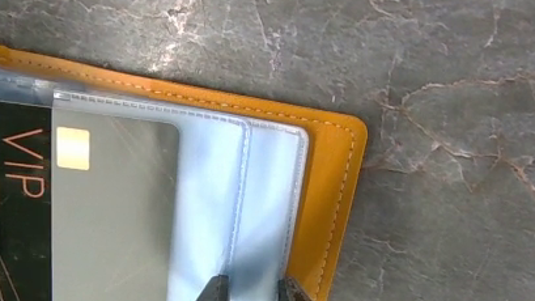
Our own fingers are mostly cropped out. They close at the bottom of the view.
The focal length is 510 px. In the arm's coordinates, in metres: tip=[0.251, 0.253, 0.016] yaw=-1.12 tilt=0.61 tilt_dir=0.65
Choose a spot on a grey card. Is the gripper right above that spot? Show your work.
Grey card: at (113, 164)
Spot straight below the gripper: (254, 285)
Error right in the picture ≈ -0.038 m
Error up in the picture ≈ 0.037 m
Picture right, in the arm's axes = (cos(yaw), sin(yaw)) = (cos(-1.12), sin(-1.12)) = (0.436, -0.900)
Picture up, in the arm's axes = (-sin(yaw), cos(yaw)) = (0.900, 0.436)
Move = error right * picture right + error up * picture up = -0.038 * (0.436, -0.900) + 0.037 * (0.900, 0.436) = (0.017, 0.050) m
Target = tip + move = (0.251, 0.253) + (0.017, 0.050) = (0.268, 0.303) m
Length of the move = sqrt(0.017^2 + 0.050^2) = 0.053 m
Lined up (within 0.02 m)? 0.053 >= 0.02, so no
